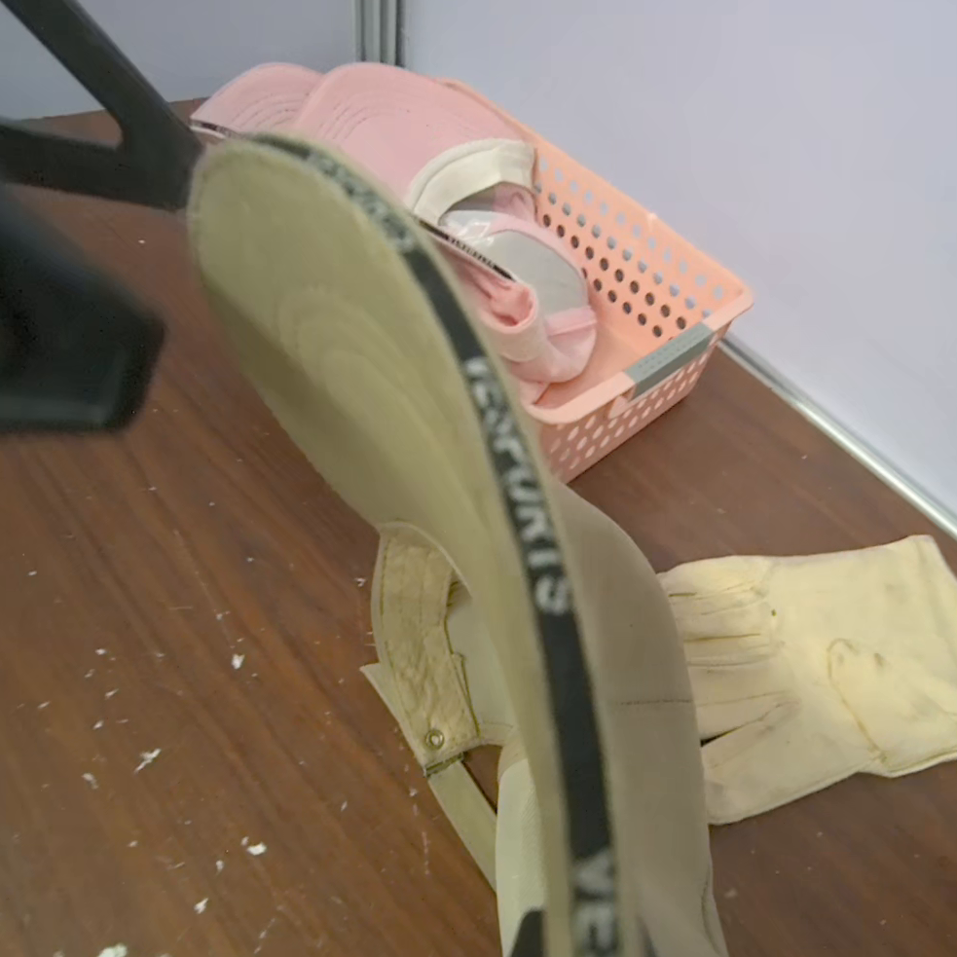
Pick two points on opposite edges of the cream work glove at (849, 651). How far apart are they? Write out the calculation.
Physical span ≈ 13.7 cm
Edges: (825, 555), (880, 774)
Span in pixels = √((880 − 825)² + (774 − 555)²) = 226 px
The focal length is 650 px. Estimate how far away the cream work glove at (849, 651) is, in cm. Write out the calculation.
Depth = focal length × physical span ÷ span in pixels = 650 × 13.7 ÷ 226 = 39.4 cm
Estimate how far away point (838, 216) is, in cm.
45.9
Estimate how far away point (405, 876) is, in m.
0.275
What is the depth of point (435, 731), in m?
0.298
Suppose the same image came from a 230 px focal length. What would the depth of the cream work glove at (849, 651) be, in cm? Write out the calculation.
Depth = focal length × physical span ÷ span in pixels = 230 × 13.7 ÷ 226 = 13.9 cm
